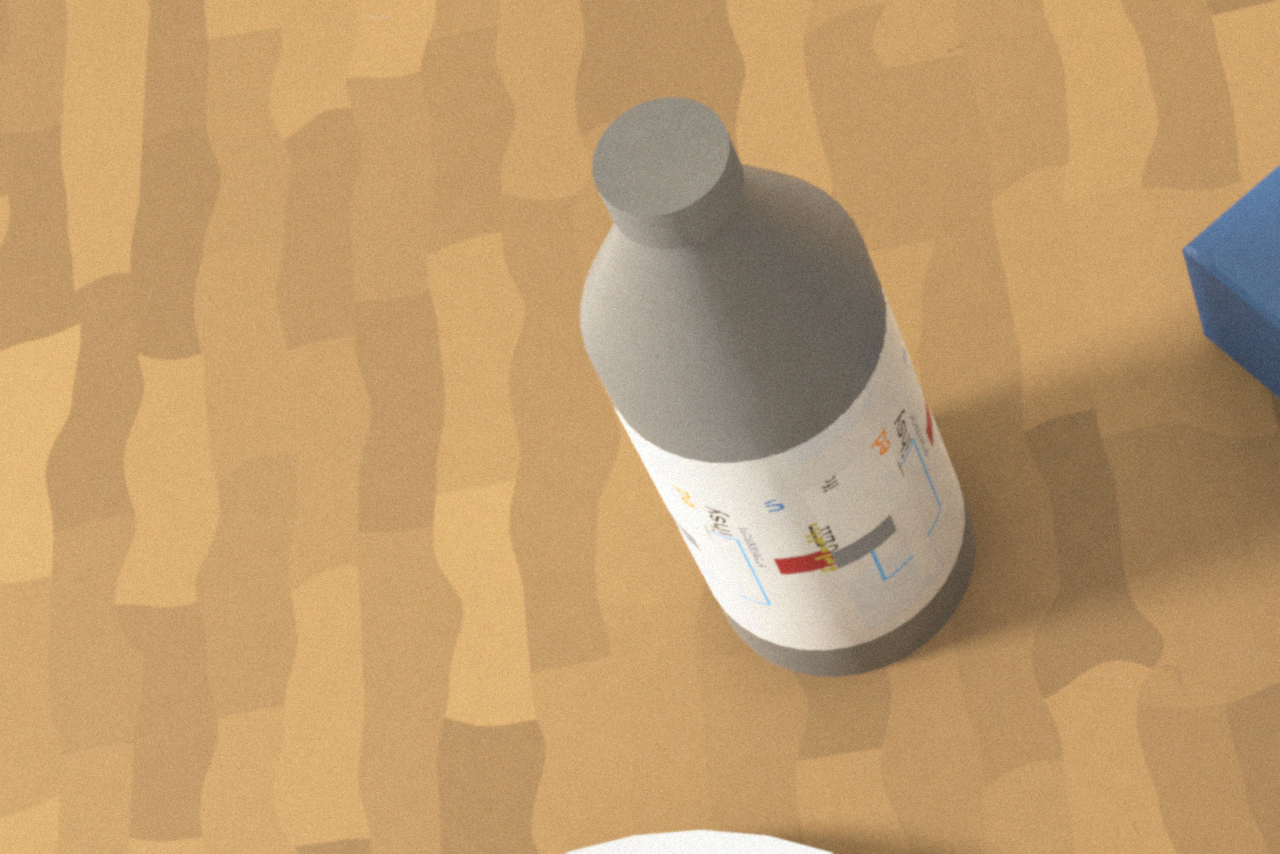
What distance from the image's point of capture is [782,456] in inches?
32.61

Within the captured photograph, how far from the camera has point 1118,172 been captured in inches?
38.26

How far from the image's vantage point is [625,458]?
3.174 feet

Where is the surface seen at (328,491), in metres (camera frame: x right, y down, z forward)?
(-0.083, 0.017, 0.987)

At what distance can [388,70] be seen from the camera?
1054 millimetres

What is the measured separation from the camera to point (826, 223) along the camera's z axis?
2.687ft

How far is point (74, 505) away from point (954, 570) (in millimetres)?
249

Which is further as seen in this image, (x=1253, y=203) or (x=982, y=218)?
(x=982, y=218)

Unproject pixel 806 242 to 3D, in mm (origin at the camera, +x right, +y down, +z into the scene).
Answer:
(36, -40, 809)

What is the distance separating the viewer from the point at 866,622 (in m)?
0.897

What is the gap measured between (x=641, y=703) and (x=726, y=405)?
141 millimetres

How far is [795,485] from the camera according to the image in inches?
33.05

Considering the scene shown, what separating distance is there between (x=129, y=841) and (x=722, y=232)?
0.855ft

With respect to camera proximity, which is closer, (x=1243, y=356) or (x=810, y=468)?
(x=810, y=468)

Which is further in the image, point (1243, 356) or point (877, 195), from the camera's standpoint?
point (877, 195)

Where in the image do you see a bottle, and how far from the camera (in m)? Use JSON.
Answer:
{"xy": [771, 398], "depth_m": 0.811}

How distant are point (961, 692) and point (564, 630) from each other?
0.346 feet

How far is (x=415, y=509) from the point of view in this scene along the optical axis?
0.977m
